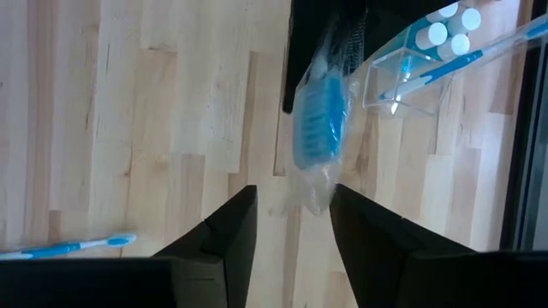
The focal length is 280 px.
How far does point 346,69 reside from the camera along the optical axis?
0.299ft

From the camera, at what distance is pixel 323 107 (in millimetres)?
86

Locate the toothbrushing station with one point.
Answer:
(411, 68)

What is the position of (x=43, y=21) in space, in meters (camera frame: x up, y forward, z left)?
(0.149, 0.315, 0.262)

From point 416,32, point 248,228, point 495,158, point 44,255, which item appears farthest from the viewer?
point 495,158

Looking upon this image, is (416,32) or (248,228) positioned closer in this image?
(248,228)

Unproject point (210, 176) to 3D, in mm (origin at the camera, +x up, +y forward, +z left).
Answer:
(-31, 353, 79)

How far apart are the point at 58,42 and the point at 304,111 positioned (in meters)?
0.363

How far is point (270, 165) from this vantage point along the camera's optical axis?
1.192 feet

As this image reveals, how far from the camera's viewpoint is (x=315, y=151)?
0.086 m

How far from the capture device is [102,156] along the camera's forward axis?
1.094 feet

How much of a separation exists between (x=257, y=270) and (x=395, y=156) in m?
0.245

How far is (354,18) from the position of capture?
93 millimetres

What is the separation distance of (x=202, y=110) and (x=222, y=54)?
2.93 inches

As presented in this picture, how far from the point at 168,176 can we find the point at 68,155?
0.117 meters

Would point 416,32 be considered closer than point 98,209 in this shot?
Yes

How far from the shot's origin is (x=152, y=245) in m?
0.348

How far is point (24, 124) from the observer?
31.9cm
